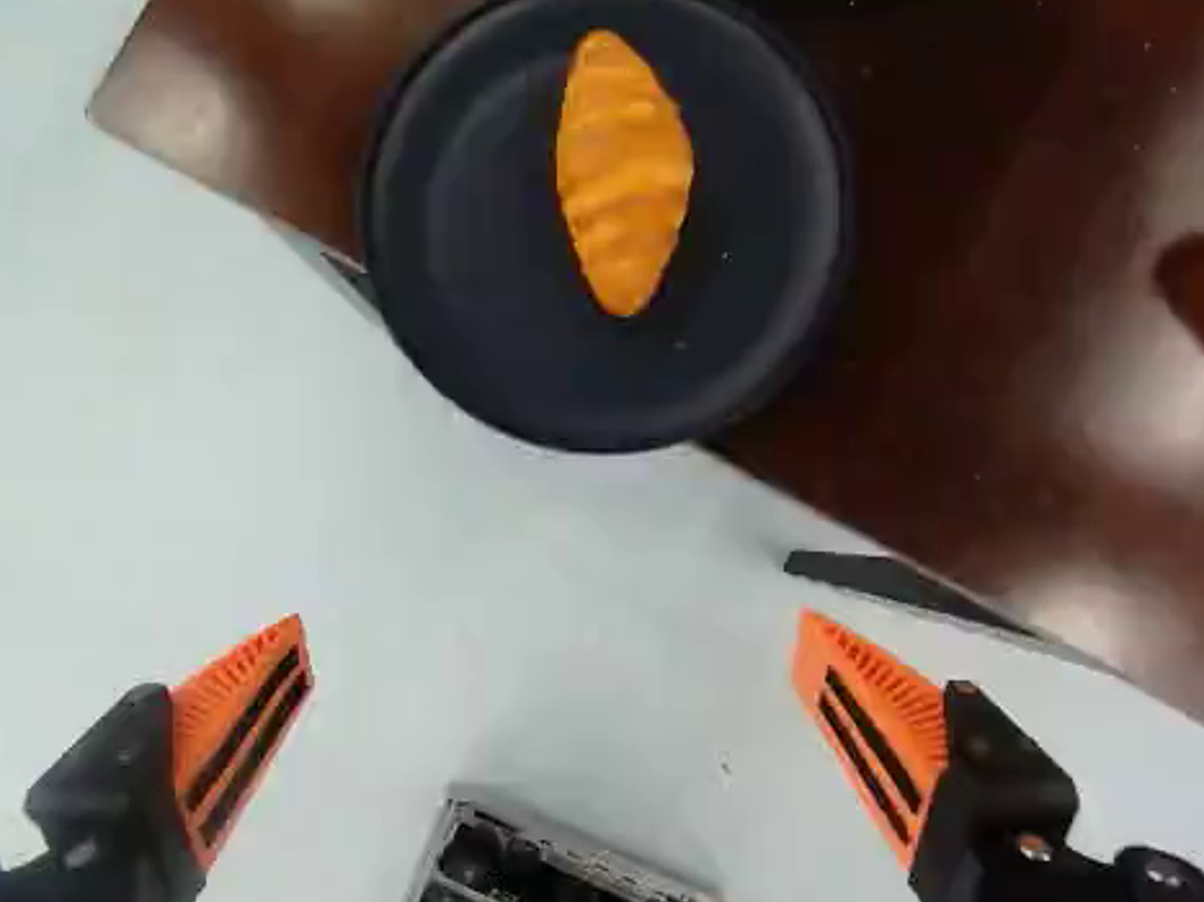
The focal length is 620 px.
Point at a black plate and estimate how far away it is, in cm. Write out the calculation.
Position in the image: (470, 261)
Edges: (362, 212), (846, 212)
Size in pixels = 846 − 362 = 484 px
True size ≈ 26.0 cm
Depth = focal length × true size / size in pixels = 620 × 26.0 / 484 = 33.3 cm
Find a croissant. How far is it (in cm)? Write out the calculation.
Position in the image: (620, 143)
Edges: (558, 173), (692, 173)
Size in pixels = 692 − 558 = 134 px
True size ≈ 6.7 cm
Depth = focal length × true size / size in pixels = 620 × 6.7 / 134 = 31.0 cm
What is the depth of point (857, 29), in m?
0.336
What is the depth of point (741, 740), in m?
1.045
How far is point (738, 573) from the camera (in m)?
1.038
